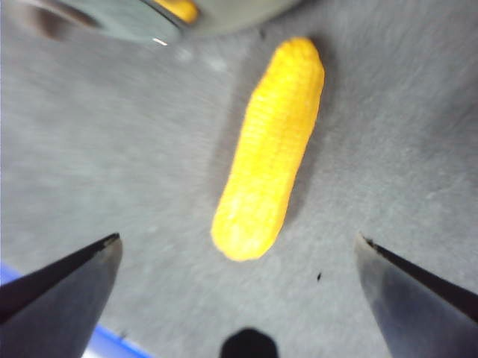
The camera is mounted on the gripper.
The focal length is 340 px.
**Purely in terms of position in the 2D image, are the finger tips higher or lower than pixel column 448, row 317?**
higher

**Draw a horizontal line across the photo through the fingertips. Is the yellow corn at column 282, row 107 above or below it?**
above

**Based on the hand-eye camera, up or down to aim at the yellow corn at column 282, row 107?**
up

